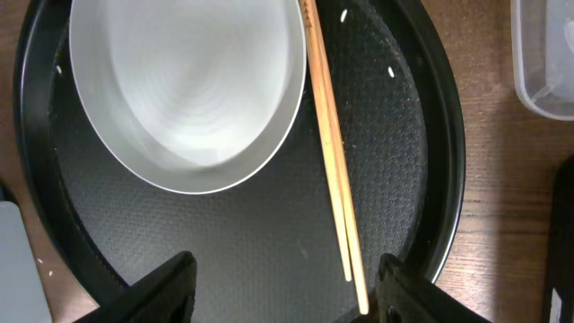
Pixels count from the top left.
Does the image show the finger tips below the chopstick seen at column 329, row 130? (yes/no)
Yes
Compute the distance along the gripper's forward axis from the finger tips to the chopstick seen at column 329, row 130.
About 10.1cm
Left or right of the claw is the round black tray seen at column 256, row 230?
Left
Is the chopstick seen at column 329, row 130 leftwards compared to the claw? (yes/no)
No
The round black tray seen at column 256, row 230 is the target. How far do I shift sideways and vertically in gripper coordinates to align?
Left 2.3cm, down 7.2cm
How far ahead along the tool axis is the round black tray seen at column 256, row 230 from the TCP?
About 11.1cm
